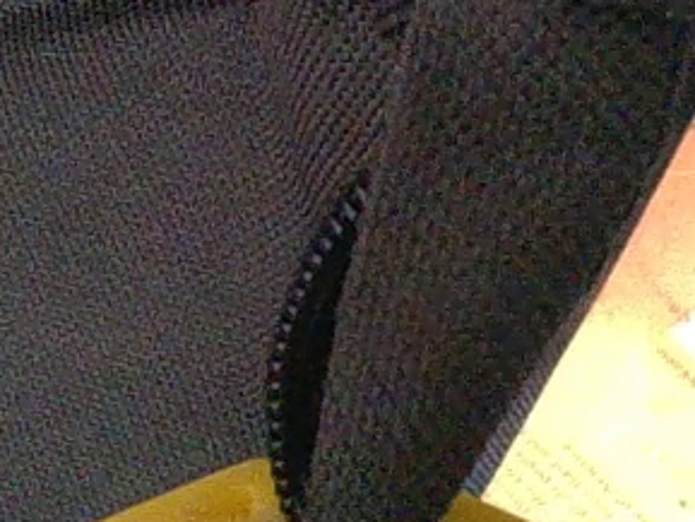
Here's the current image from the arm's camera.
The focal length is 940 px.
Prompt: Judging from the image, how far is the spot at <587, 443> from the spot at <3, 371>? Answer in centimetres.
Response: That's roughly 12 centimetres.

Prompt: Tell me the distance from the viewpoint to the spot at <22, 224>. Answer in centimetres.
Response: That's 19 centimetres.

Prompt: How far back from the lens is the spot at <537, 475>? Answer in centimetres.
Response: 20 centimetres from the camera.

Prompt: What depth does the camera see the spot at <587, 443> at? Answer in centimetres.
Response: Estimated at 19 centimetres.

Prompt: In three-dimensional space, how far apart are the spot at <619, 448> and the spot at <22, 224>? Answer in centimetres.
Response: 12 centimetres or so.

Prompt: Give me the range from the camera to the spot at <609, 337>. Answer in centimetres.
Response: That's 18 centimetres.

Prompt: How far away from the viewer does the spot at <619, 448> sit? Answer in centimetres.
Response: Maybe 19 centimetres.

